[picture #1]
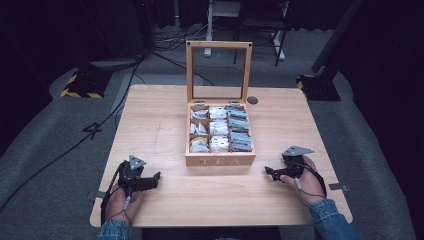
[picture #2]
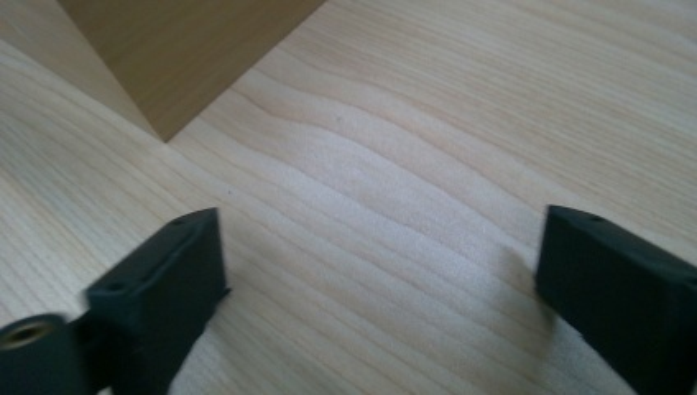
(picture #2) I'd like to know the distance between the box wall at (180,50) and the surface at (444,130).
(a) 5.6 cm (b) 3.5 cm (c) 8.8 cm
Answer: c
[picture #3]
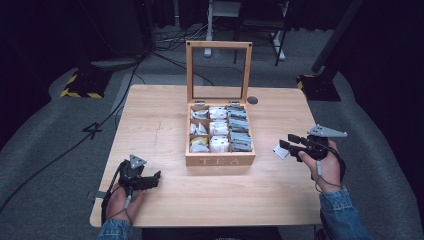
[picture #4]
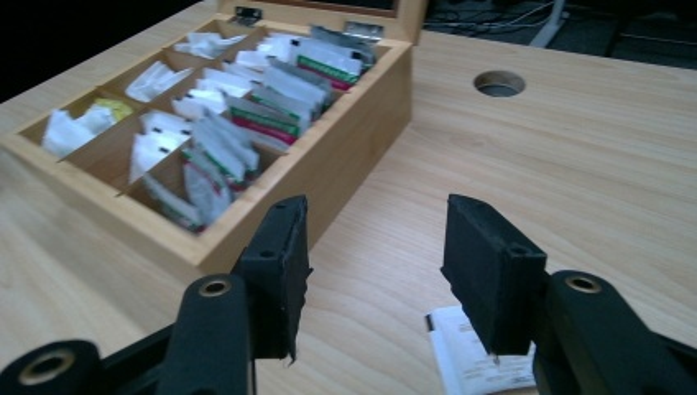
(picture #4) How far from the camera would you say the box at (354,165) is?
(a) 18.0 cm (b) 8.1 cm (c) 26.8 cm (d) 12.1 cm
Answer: c
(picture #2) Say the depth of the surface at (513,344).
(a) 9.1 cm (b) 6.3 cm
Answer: a
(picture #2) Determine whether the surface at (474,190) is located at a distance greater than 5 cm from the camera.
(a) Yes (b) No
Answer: a
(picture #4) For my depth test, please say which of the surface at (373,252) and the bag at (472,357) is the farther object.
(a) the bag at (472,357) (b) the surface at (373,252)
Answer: b
